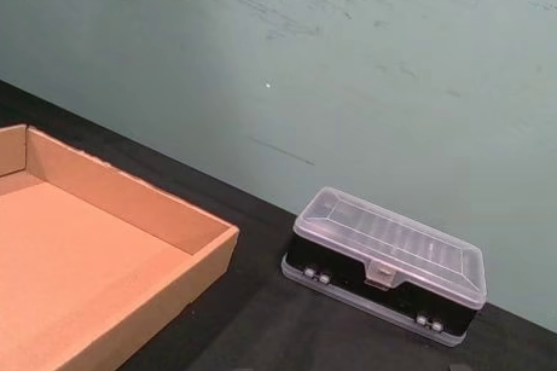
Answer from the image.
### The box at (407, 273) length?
0.154 meters

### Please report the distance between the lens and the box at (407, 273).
0.353 meters

